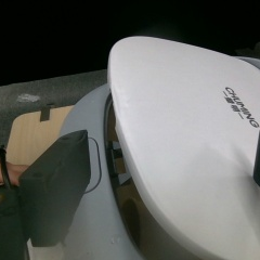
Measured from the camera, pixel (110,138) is 17.2 cm away.
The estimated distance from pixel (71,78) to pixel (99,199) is 173.3 cm.
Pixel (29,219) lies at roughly 6.8 cm from the camera.
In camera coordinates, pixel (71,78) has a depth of 176.4 cm.
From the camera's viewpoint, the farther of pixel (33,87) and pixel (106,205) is pixel (33,87).
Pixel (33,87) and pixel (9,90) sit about 17.8 cm from each other.
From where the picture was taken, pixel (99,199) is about 13.2 cm away.
